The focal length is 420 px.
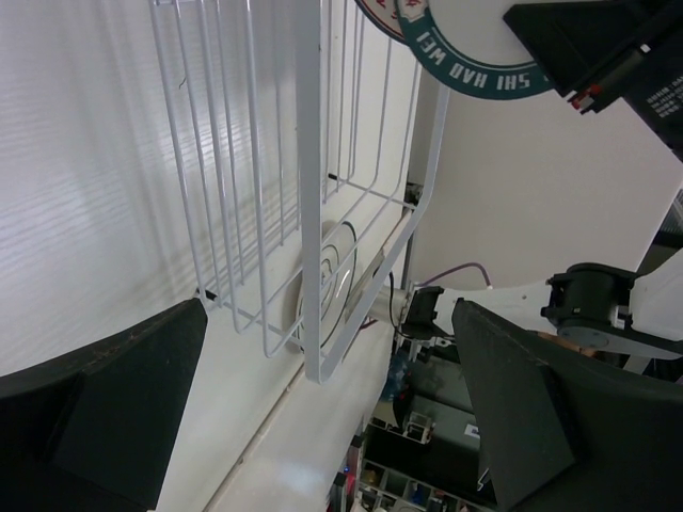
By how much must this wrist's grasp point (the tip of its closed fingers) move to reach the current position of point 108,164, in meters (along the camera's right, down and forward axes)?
(-0.115, -0.066, 0.063)

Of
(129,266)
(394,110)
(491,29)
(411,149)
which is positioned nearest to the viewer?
(129,266)

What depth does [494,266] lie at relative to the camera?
1083 mm

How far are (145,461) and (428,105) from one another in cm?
86.8

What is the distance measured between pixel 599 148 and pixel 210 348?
89.1 cm

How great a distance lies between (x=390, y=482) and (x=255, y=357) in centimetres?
510.8

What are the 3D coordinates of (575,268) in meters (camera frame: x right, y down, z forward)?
(0.299, 0.015, 0.539)

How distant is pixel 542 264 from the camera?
103.1 cm

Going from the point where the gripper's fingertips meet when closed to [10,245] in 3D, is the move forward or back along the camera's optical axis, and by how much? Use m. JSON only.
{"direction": "forward", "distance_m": 0.028}

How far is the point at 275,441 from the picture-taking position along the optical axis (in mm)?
534

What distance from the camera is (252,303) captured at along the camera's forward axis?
0.392 metres

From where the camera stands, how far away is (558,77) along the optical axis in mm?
310

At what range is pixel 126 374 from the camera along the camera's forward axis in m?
0.095

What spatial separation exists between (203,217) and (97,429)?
0.225 meters

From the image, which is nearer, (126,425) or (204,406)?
(126,425)

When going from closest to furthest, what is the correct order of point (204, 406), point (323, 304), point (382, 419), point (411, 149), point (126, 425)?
1. point (126, 425)
2. point (204, 406)
3. point (323, 304)
4. point (411, 149)
5. point (382, 419)

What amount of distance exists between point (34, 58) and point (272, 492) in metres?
0.580

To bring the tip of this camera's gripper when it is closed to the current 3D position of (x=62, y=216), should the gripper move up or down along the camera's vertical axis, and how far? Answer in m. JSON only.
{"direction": "up", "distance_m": 0.038}

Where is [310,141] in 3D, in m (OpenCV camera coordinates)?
(-0.015, -0.047, 0.171)

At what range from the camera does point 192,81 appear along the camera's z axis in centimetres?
25.2

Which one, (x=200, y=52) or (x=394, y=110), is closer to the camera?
(x=200, y=52)

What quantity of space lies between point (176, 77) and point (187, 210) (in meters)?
0.081

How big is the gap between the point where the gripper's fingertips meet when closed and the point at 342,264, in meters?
0.441

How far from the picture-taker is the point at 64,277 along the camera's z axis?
206 millimetres

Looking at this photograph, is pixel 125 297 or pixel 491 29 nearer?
pixel 125 297

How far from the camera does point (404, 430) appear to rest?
5.084 m

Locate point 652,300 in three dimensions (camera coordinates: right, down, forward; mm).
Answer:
(332, 47, 448)
